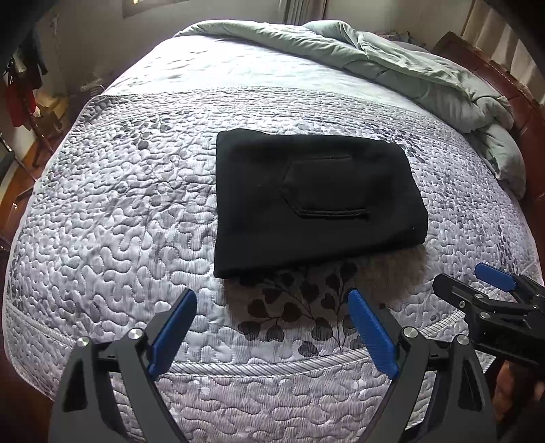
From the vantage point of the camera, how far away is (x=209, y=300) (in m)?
0.222

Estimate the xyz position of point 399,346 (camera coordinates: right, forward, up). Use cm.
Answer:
(5.4, 6.7, -4.9)

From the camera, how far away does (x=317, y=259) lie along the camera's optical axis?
22.1 cm

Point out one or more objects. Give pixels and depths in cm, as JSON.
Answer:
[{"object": "quilted bedspread", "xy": [119, 204], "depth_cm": 26.1}, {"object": "pants", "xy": [317, 198], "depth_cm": 25.2}]

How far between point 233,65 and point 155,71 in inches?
12.83

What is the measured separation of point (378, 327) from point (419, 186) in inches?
15.47

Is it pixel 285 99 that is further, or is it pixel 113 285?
pixel 285 99

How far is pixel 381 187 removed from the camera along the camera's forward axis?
26.2 cm

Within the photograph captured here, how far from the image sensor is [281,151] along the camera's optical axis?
27.4 centimetres

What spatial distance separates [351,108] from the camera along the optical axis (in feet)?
1.588

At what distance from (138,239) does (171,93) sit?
0.472 meters

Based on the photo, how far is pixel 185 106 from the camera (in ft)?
1.342

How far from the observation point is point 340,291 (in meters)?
0.248

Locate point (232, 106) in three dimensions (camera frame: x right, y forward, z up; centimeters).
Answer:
(-9.3, 42.3, 29.5)

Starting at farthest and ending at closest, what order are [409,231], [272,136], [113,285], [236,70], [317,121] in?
1. [236,70]
2. [317,121]
3. [272,136]
4. [409,231]
5. [113,285]

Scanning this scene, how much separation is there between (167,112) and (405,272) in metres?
0.573

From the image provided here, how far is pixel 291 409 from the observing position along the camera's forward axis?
17.3cm

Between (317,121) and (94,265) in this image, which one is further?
(317,121)
